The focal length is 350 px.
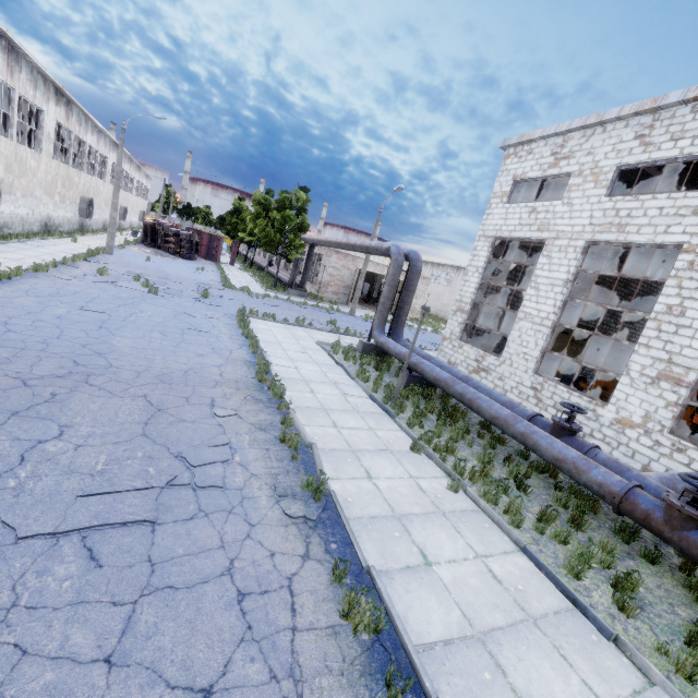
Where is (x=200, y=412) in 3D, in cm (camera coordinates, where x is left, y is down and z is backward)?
(320, 137, -751)

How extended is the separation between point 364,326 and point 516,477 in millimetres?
18078

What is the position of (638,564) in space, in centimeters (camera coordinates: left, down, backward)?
(-543, 404, -655)

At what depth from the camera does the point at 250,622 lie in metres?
3.68

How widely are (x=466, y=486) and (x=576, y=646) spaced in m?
3.04

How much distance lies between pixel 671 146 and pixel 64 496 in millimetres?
16827

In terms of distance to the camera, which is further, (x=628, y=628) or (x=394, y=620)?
(x=628, y=628)

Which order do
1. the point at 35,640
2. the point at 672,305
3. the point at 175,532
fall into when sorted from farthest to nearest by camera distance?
the point at 672,305, the point at 175,532, the point at 35,640

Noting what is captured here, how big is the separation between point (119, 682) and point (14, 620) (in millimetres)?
1165

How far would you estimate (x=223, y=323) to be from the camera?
1532cm

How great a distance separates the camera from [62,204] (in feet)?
91.6

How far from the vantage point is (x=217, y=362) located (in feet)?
34.8

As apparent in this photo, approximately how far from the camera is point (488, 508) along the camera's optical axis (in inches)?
265

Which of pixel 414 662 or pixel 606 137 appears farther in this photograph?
pixel 606 137

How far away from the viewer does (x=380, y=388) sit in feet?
40.9

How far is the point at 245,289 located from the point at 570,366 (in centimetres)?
2349

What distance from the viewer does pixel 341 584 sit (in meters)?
4.42

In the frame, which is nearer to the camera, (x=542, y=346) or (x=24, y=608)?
(x=24, y=608)

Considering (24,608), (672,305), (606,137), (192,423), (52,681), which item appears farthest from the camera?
(606,137)

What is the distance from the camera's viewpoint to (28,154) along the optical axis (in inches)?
845

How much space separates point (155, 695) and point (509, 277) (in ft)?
65.3

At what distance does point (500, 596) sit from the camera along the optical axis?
4.93 metres

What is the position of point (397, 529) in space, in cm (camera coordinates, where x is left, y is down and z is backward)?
(-79, 293, -567)
